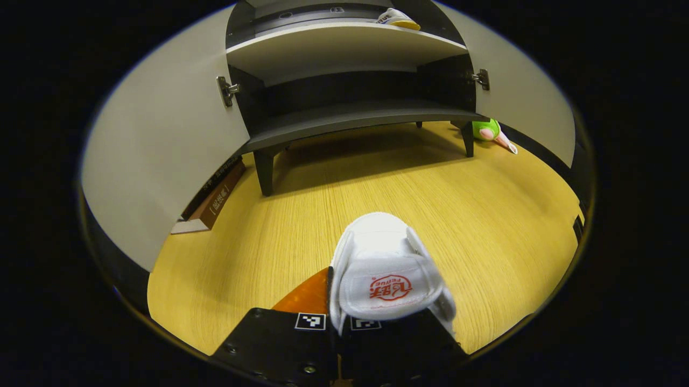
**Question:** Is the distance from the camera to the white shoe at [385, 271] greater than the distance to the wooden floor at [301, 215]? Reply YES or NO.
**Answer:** NO.

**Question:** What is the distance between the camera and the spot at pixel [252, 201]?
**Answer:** Around 310 mm.

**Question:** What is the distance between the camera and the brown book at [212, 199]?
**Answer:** Around 283 mm.

